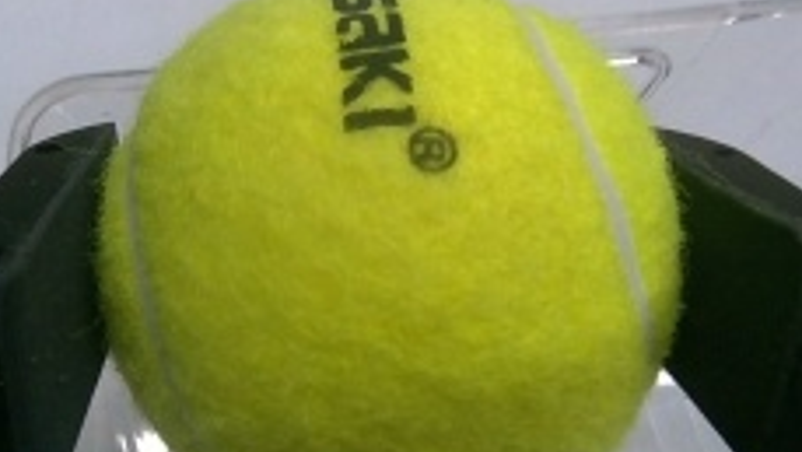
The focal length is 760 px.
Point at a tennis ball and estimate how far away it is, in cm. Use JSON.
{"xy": [390, 236], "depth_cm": 7.3}
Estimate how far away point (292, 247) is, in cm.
7.4
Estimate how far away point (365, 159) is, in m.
0.07
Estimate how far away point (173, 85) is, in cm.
8.6
